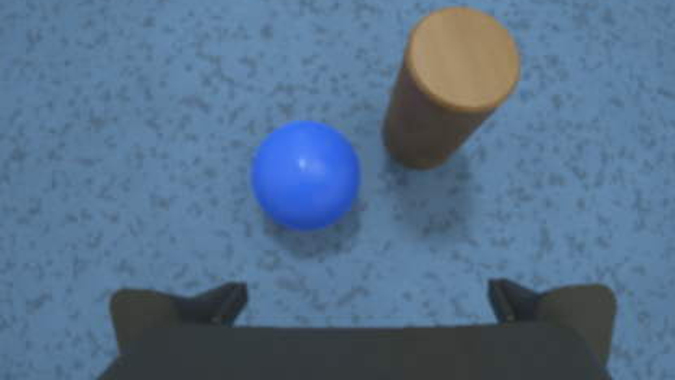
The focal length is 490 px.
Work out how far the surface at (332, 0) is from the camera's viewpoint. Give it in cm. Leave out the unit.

21.3

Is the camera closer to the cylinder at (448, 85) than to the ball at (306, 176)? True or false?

true

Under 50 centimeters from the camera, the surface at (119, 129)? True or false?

true

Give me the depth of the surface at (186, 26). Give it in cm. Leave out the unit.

21.1

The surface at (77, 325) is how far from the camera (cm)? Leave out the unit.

18.9

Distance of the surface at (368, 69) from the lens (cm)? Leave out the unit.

20.7

